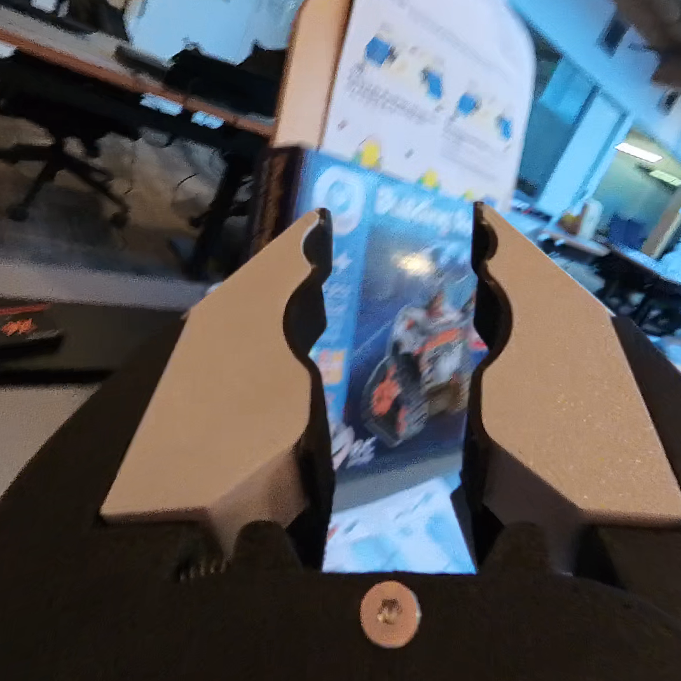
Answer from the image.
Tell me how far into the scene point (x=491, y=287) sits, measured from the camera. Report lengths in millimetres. 98
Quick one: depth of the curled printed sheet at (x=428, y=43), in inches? 17.6
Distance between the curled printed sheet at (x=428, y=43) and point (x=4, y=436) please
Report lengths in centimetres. 44.9
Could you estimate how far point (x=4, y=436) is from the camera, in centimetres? 34.5
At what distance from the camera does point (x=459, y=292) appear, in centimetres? 44.1
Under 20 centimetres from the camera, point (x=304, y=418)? Yes
